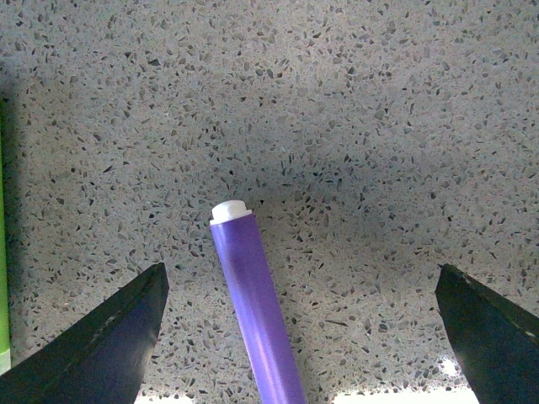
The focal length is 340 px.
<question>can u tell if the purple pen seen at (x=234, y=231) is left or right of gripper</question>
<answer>left</answer>
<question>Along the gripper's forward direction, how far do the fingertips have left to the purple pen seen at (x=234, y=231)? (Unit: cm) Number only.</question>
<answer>1.7</answer>
